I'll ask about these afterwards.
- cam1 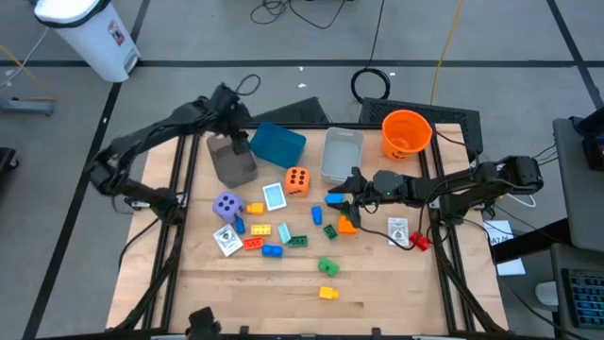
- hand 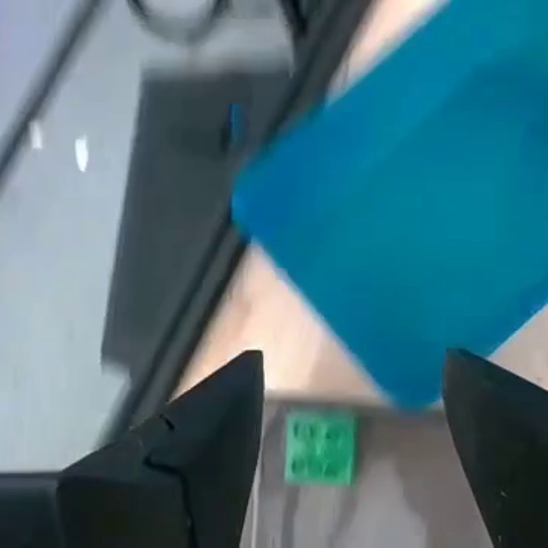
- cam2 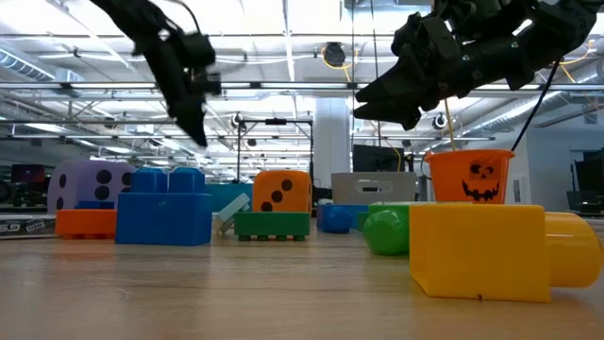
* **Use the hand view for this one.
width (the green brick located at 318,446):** 33 mm
